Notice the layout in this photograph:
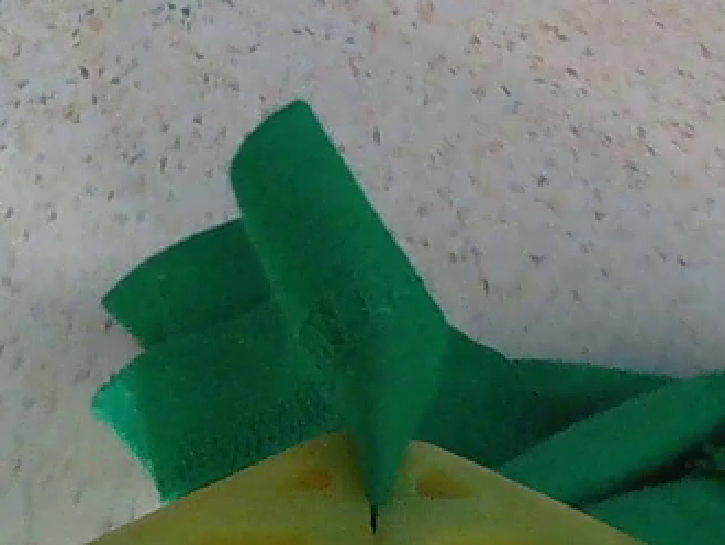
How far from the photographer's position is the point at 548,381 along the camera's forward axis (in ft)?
0.829

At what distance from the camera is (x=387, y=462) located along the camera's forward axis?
0.269 feet

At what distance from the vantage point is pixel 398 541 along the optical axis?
7.1 cm

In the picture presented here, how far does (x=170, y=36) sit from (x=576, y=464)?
160mm

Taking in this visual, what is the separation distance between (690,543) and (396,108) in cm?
14.4

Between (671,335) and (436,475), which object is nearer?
(436,475)

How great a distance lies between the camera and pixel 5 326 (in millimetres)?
211

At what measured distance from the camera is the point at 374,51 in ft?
0.835

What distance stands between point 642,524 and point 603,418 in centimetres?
2.8

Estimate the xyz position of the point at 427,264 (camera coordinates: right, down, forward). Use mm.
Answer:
(19, -3, 256)

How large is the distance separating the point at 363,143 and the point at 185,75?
55 mm

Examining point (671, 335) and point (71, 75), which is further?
point (671, 335)

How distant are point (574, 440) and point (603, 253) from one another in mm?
70

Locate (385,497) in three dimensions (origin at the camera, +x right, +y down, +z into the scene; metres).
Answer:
(0.002, 0.020, 0.078)

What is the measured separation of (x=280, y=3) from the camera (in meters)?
0.244

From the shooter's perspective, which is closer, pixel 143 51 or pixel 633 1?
pixel 143 51

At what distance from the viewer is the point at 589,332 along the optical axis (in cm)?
27.6

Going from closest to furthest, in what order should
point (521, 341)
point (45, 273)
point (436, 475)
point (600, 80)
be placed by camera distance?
point (436, 475) → point (45, 273) → point (521, 341) → point (600, 80)

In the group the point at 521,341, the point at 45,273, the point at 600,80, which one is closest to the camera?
the point at 45,273

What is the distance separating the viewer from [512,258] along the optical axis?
10.53 inches

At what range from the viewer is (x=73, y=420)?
0.708 feet

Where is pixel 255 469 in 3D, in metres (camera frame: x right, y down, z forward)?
(-0.010, 0.018, 0.084)

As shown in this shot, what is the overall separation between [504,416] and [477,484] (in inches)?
6.68
